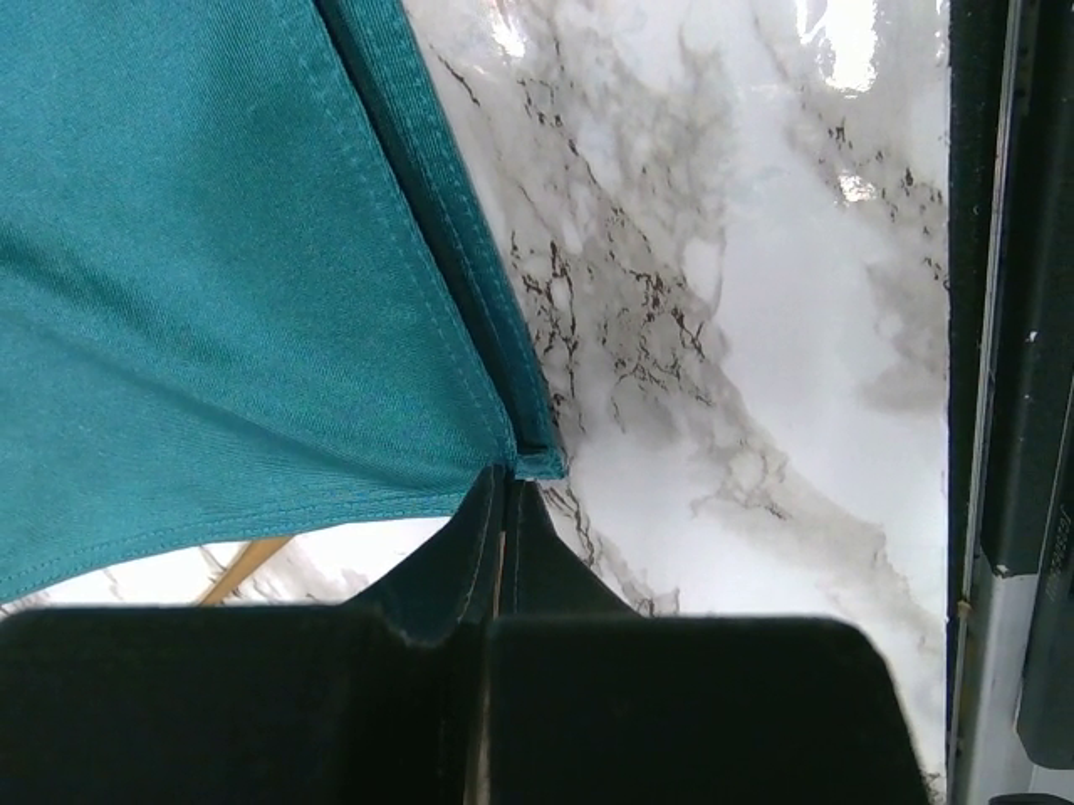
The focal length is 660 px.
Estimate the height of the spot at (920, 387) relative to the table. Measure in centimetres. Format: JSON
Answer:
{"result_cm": 0.0}
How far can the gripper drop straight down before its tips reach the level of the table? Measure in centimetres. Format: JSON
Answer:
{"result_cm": 1.6}
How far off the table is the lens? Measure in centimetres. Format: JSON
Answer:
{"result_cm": 12.2}
